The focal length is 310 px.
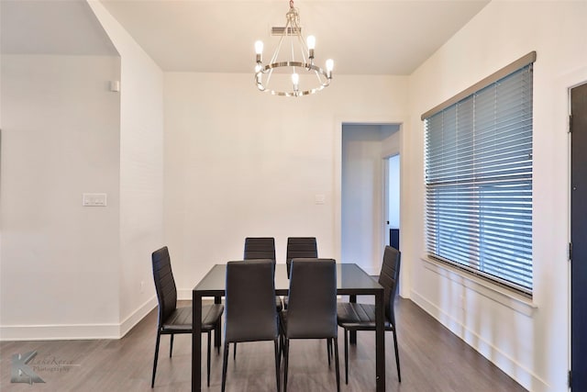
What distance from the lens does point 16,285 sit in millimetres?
2928

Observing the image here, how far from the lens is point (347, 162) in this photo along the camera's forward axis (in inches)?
212

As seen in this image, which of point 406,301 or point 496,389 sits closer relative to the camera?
point 496,389

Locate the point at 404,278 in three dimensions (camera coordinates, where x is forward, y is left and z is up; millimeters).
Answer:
(4254, -1540, -1150)

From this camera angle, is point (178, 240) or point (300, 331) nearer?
point (300, 331)

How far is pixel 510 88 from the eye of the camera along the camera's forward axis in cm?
238

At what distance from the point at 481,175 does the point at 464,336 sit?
4.99ft

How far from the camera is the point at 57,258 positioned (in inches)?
116

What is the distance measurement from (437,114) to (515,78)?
3.89 feet

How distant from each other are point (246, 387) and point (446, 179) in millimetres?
2753

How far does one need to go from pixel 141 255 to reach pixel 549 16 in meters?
4.14

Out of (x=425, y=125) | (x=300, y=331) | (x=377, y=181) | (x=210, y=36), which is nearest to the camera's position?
(x=300, y=331)

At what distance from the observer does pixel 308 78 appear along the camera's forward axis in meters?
4.17

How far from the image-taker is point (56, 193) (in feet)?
9.68

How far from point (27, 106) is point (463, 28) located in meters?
4.27

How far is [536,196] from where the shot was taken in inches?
82.5

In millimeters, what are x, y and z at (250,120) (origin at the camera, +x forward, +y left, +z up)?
(4152, 580, 1023)

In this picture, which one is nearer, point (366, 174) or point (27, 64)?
point (27, 64)

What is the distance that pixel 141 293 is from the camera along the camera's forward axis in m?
3.46

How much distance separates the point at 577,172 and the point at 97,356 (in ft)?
12.4

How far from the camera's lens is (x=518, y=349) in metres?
2.24

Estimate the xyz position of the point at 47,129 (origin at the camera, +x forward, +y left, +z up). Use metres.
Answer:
(2.95, 2.38, 0.64)

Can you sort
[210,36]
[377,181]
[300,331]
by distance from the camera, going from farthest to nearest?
1. [377,181]
2. [210,36]
3. [300,331]
